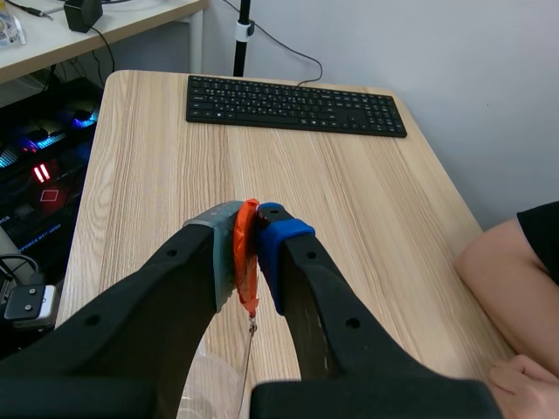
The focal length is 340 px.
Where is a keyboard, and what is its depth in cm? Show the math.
Position in the image: (293, 105)
Edge pixels: (187, 98), (399, 114)
Size in pixels = √((399 − 187)² + (114 − 98)²) = 213 px
True size ≈ 40.8 cm
Distance from the camera = focal length × true size ÷ size in pixels = 340 × 40.8 ÷ 213 = 65.1 cm
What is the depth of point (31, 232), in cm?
89.6
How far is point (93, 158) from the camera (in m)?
0.487
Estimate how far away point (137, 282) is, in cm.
7.4
